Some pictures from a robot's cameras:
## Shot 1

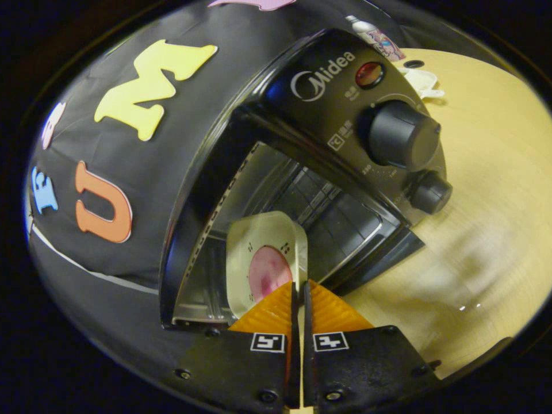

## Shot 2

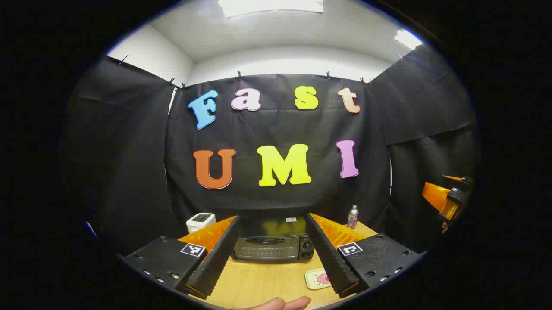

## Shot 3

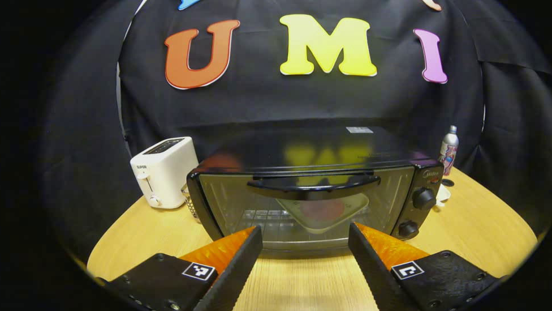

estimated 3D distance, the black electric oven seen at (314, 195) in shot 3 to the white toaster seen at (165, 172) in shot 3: 34.9 centimeters
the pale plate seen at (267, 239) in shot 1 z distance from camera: 18.9 centimeters
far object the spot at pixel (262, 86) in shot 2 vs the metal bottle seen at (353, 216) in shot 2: The spot at pixel (262, 86) in shot 2
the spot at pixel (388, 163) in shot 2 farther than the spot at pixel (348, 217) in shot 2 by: 15.5 centimeters
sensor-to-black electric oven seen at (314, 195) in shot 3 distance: 15.0 centimeters
